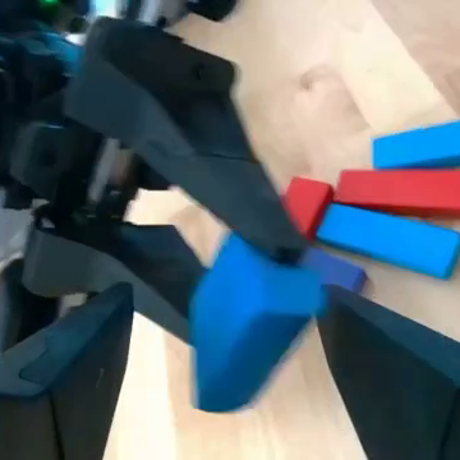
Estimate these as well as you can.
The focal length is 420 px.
1. Suppose someone at the camera is told the blue square block at 257,300 is leftward of the red block at 405,192. Were they told the truth?
Yes.
2. If I drag the blue square block at 257,300 straight away from the red block at 405,192, which way does it move in the image, left or right?
Left.
3. Sorting the blue square block at 257,300 and the red block at 405,192 by pixel row counted from the top, largest first, which ends up first in the list: the red block at 405,192 or the blue square block at 257,300?
The blue square block.
